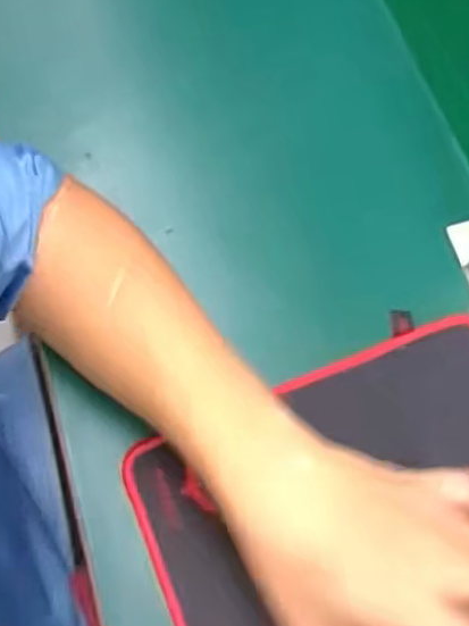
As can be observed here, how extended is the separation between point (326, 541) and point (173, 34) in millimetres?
513

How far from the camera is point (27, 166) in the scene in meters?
0.429

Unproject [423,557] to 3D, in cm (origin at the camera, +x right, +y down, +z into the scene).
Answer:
(8.7, 11.2, 39.2)

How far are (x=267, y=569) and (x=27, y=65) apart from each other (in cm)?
57.1

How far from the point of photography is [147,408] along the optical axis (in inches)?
16.84

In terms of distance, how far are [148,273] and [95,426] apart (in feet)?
0.474

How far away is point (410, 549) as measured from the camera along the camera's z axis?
39.3cm

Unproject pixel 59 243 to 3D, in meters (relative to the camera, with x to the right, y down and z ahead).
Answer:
(-0.101, -0.040, 0.428)

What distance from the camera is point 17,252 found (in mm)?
418

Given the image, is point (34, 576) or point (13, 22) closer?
point (34, 576)

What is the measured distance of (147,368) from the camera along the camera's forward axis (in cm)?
42.1

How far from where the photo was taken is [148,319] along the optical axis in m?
0.427

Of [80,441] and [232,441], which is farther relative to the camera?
[80,441]

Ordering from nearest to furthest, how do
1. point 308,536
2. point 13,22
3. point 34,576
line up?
point 308,536
point 34,576
point 13,22

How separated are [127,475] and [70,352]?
106 millimetres

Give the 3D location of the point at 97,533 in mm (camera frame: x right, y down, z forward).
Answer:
(-94, 146, 535)

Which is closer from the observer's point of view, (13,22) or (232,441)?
(232,441)

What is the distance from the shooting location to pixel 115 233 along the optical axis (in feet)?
1.451

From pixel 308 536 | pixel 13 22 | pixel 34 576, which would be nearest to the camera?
pixel 308 536

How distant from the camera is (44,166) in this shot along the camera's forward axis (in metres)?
0.435

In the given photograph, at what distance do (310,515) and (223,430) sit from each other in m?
0.059

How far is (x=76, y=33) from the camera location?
0.733 meters

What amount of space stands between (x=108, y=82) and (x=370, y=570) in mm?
560
